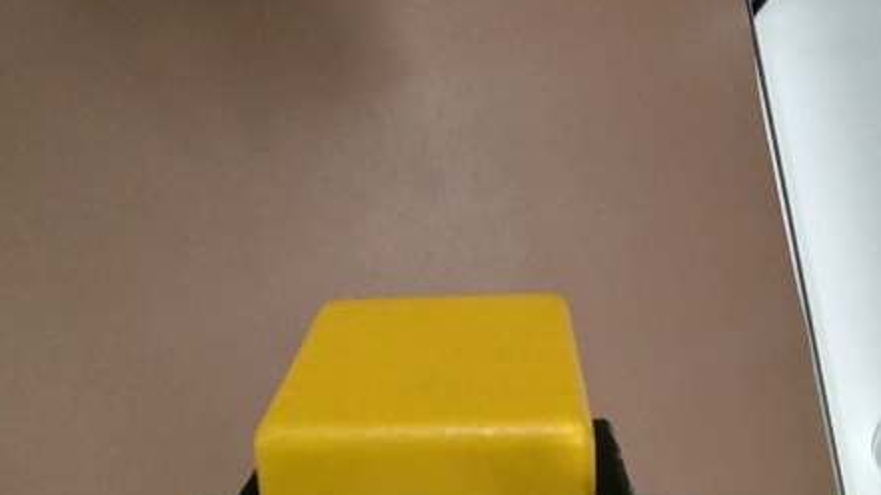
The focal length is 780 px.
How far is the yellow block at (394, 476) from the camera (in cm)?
12.0
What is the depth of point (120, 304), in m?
0.40
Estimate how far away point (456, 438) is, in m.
0.12
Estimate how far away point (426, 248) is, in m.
0.43
